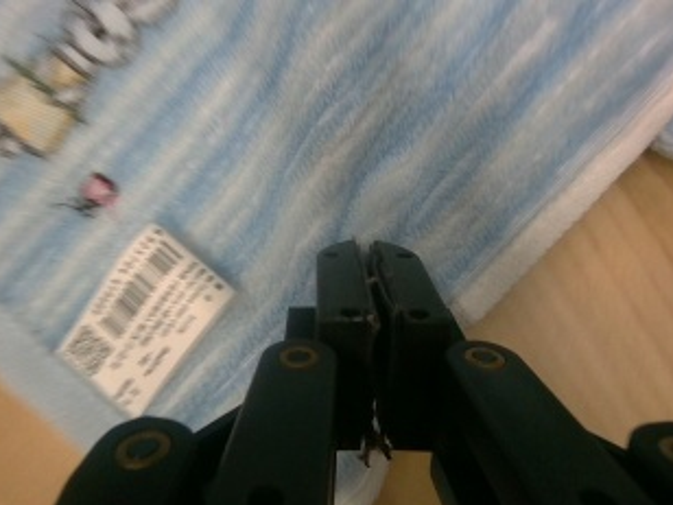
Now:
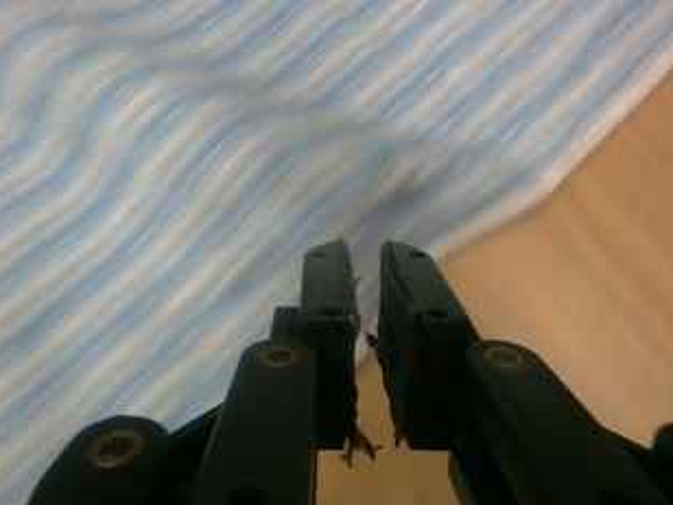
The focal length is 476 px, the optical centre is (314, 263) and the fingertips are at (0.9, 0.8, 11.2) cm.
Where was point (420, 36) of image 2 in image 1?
out of view
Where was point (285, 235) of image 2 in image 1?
[294, 241]
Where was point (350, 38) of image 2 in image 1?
out of view
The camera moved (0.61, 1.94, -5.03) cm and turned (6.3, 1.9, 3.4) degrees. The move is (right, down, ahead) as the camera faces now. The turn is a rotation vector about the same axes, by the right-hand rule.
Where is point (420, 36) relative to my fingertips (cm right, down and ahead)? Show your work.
In image 1: out of view, so can't triangulate
Depth by eye ≈ 18.7 cm
Right of the camera = (x − centre x) × depth / focal length = (420 − 314) × 18.7 / 476 = 4.2 cm
Down from the camera = (y − centre y) × depth / focal length = (36 − 263) × 18.7 / 476 = -8.9 cm
Offset = (right, down, depth) − fingertips = (4.2, -8.9, 18.7) − (0.9, 0.8, 11.2) = (3.3, -9.7, 7.5) cm
Between the fingers? no
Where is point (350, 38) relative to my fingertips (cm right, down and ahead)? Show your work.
In image 1: out of view, so can't triangulate
Depth by eye ≈ 18.3 cm
Right of the camera = (x − centre x) × depth / focal length = (350 − 314) × 18.3 / 476 = 1.4 cm
Down from the camera = (y − centre y) × depth / focal length = (38 − 263) × 18.3 / 476 = -8.7 cm
Offset = (right, down, depth) − fingertips = (1.4, -8.7, 18.3) − (0.9, 0.8, 11.2) = (0.5, -9.5, 7.1) cm
Between the fingers? no
